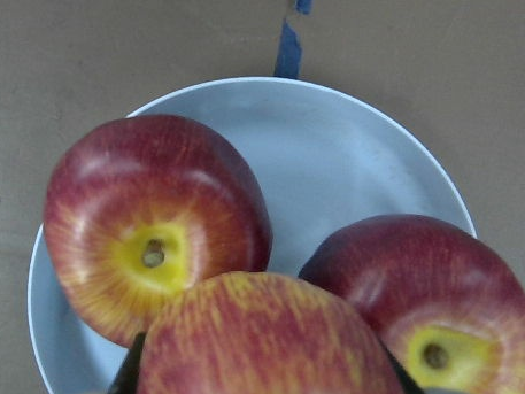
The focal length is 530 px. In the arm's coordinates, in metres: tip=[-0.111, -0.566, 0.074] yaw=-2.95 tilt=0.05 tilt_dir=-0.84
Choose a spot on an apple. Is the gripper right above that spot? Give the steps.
Apple: pixel (155, 208)
Where the gripper would land: (247, 291)
Gap right in the image ≈ -0.029 m
Gap up in the image ≈ 0.047 m
Image right, in the arm's axes = (cos(yaw), sin(yaw)) = (cos(-2.95), sin(-2.95)) = (-0.982, -0.190)
Image up, in the arm's axes = (-sin(yaw), cos(yaw)) = (0.190, -0.982)
Move = gap right * image right + gap up * image up = -0.029 * (-0.982, -0.190) + 0.047 * (0.190, -0.982) = (0.037, -0.041) m
New position = tip + move = (-0.111, -0.566) + (0.037, -0.041) = (-0.074, -0.607) m
Length of the move = sqrt(0.037^2 + (-0.041)^2) = 0.055 m
Lined up (within 0.02 m)? 0.055 >= 0.02, so no
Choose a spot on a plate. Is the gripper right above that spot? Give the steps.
Plate: pixel (333, 164)
Where the gripper would land: (247, 291)
Gap right in the image ≈ 0.036 m
Gap up in the image ≈ 0.055 m
Image right, in the arm's axes = (cos(yaw), sin(yaw)) = (cos(-2.95), sin(-2.95)) = (-0.982, -0.190)
Image up, in the arm's axes = (-sin(yaw), cos(yaw)) = (0.190, -0.982)
Move = gap right * image right + gap up * image up = 0.036 * (-0.982, -0.190) + 0.055 * (0.190, -0.982) = (-0.025, -0.061) m
New position = tip + move = (-0.111, -0.566) + (-0.025, -0.061) = (-0.136, -0.627) m
Length of the move = sqrt((-0.025)^2 + (-0.061)^2) = 0.066 m
Lined up (within 0.02 m)? 0.066 >= 0.02, so no
